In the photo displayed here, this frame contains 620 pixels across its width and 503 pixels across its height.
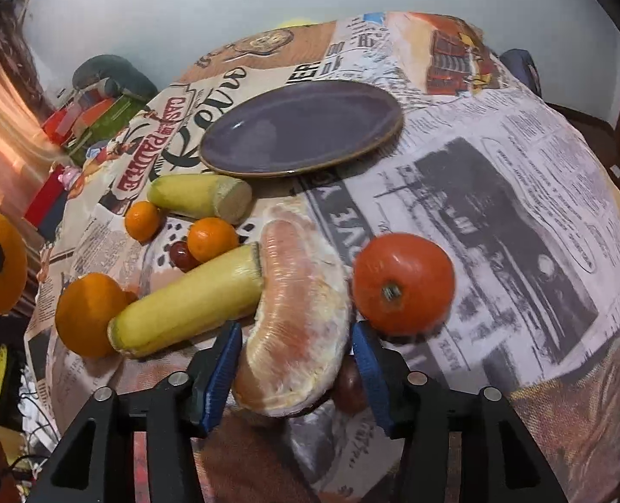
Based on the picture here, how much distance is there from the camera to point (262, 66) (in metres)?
0.386

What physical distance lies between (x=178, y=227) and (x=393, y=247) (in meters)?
0.180

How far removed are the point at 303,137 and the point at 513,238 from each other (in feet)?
0.622

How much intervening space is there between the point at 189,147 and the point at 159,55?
1.385m

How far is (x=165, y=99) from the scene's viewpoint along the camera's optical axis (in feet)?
1.287

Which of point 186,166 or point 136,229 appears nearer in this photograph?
point 136,229

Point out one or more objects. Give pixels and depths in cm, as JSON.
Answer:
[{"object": "tomato", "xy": [403, 281], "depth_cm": 10.1}, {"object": "wrapped pomelo wedge", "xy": [300, 323], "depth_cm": 10.9}]

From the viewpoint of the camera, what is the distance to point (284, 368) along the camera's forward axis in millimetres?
100

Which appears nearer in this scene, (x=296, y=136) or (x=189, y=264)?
(x=189, y=264)

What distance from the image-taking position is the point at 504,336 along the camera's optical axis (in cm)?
10.4

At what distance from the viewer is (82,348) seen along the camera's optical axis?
0.123 m

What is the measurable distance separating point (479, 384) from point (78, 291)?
24.4cm

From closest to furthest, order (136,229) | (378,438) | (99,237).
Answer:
(378,438) → (136,229) → (99,237)

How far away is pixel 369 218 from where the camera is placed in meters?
0.164

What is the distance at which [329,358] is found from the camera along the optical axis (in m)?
0.105

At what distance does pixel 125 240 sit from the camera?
0.747 ft

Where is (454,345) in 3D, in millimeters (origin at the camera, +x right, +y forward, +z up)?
(72, 112, -45)

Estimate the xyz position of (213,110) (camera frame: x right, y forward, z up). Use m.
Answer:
(-0.138, 0.331, 0.208)
